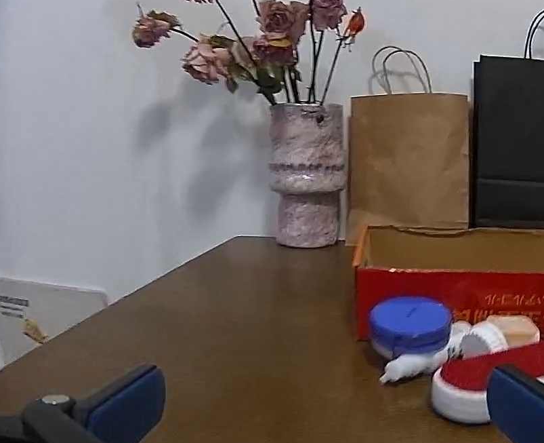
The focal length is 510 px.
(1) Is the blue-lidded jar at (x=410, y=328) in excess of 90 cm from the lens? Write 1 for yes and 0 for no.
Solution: 0
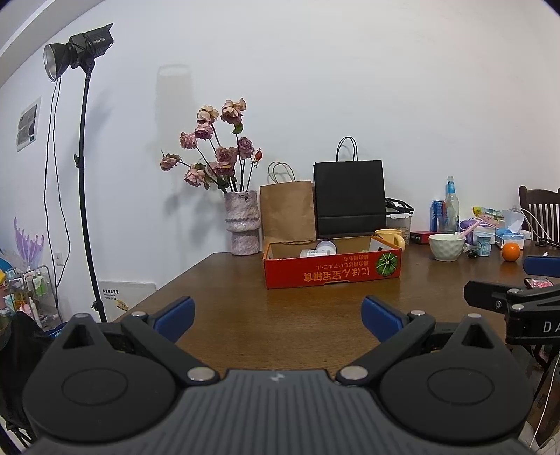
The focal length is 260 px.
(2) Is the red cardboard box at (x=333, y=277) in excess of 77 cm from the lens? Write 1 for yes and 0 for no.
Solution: 0
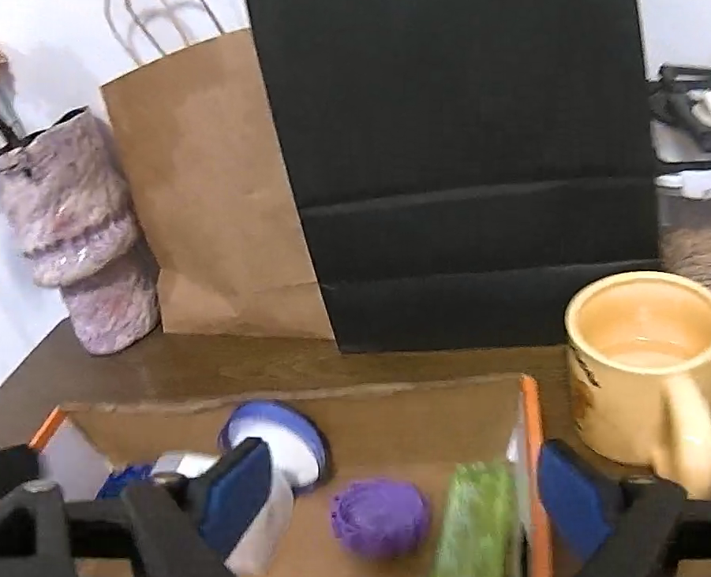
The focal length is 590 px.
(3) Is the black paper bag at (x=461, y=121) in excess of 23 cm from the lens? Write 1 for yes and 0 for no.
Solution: 1
